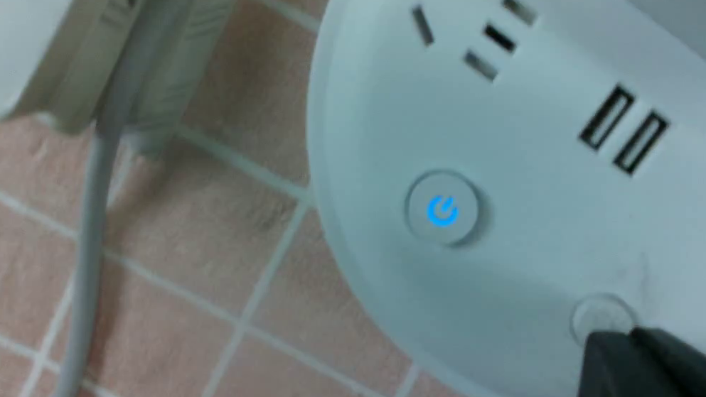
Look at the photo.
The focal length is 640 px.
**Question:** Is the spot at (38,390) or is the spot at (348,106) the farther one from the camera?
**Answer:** Seen from the camera, of the spot at (38,390) and the spot at (348,106) the further one is the spot at (38,390).

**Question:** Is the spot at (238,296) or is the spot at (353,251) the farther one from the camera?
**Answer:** Seen from the camera, of the spot at (238,296) and the spot at (353,251) the further one is the spot at (238,296).

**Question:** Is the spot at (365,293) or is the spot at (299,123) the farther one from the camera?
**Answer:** Seen from the camera, of the spot at (365,293) and the spot at (299,123) the further one is the spot at (299,123).

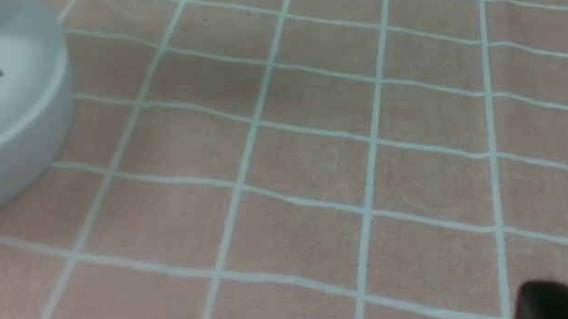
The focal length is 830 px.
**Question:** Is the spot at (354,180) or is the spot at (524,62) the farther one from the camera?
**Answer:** Seen from the camera, of the spot at (354,180) and the spot at (524,62) the further one is the spot at (524,62).

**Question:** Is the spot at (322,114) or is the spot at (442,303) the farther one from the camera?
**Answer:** Seen from the camera, of the spot at (322,114) and the spot at (442,303) the further one is the spot at (322,114).

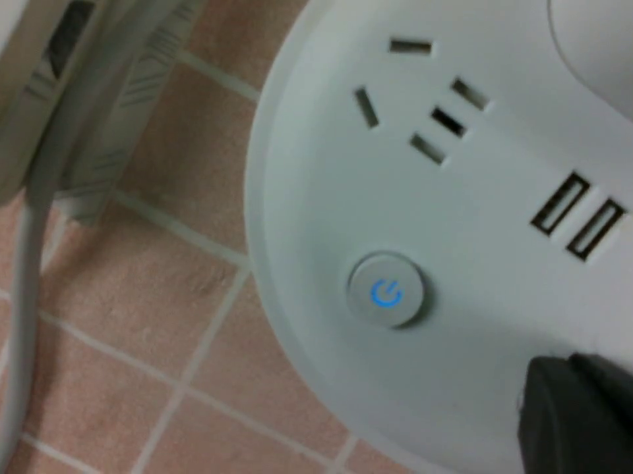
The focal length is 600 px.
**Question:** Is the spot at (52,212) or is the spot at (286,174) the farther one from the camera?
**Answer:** Seen from the camera, of the spot at (52,212) and the spot at (286,174) the further one is the spot at (52,212).

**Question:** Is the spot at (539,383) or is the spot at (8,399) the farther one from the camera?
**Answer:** Seen from the camera, of the spot at (539,383) and the spot at (8,399) the further one is the spot at (8,399).

